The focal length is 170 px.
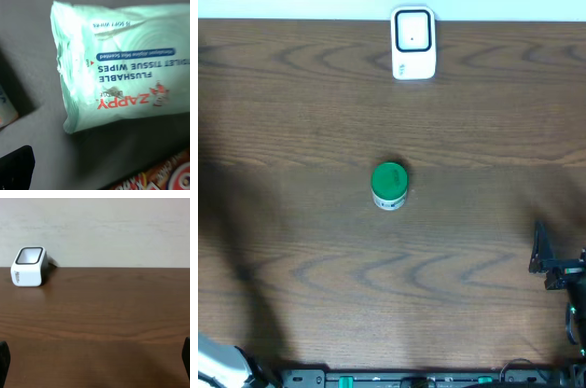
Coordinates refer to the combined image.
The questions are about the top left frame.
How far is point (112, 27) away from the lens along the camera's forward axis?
0.105 meters

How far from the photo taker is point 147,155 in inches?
5.21

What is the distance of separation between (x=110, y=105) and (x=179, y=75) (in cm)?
4.9

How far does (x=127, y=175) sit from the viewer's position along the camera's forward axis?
5.22 inches

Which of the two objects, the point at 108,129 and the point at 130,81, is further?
the point at 108,129

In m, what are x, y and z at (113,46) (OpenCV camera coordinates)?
(0.012, -0.029, 0.104)

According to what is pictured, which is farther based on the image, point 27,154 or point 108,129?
point 108,129

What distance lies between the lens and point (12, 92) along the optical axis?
12.2cm

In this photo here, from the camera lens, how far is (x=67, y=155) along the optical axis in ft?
0.422

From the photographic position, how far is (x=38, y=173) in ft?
0.423

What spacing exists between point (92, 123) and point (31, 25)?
7.6cm

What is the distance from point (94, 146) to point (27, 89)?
6.2 cm

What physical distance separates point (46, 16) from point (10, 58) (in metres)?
0.037

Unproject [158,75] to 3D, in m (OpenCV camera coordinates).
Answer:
(0.040, -0.012, 0.106)

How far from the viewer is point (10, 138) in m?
0.125

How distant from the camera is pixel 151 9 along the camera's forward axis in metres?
0.108
